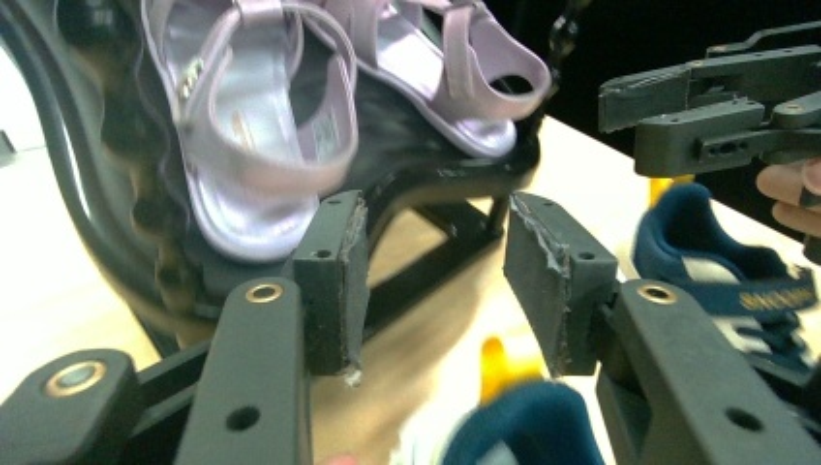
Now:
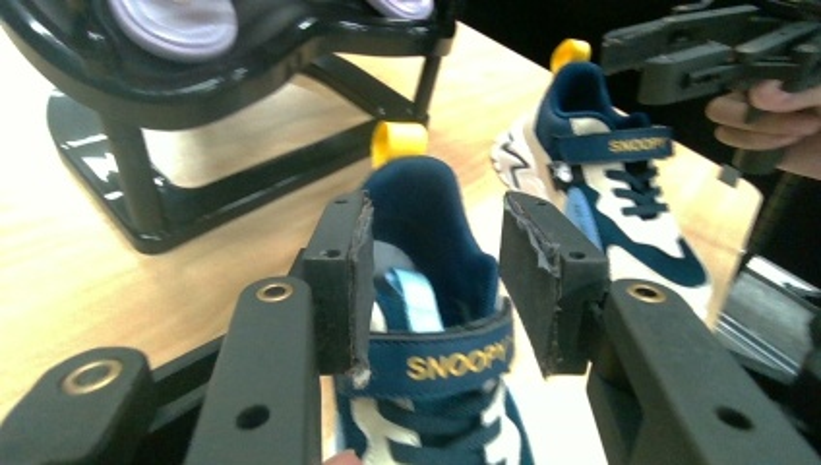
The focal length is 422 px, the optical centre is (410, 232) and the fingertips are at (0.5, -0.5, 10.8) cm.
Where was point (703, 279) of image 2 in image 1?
out of view
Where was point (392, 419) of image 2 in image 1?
out of view
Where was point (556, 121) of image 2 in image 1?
[664, 257]
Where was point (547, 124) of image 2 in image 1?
[651, 259]
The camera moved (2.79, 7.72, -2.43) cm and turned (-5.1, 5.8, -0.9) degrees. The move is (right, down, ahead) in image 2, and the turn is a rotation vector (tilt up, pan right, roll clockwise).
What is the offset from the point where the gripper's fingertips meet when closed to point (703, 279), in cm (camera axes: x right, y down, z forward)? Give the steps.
Same point in image 1: out of view, so can't triangulate
Depth by eye: about 26.7 cm
Right of the camera: about 18.8 cm
Down from the camera: about 3.0 cm
From the fingertips = (right, down, depth) - fingertips = (18.8, 3.0, 26.7) - (0.5, -0.5, 10.8) = (18.3, 3.5, 15.9) cm
Between the fingers? no
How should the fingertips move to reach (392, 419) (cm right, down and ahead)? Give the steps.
Same point in image 1: out of view, so can't triangulate
Depth by eye: about 14.4 cm
Right of the camera = (x - centre x) * depth / focal length = (392 - 410) * 14.4 / 422 = -0.6 cm
Down from the camera = (y - centre y) * depth / focal length = (419 - 232) * 14.4 / 422 = 6.4 cm
From the fingertips = (right, down, depth) - fingertips = (-0.6, 6.4, 14.4) - (0.5, -0.5, 10.8) = (-1.1, 6.9, 3.6) cm
Between the fingers? no
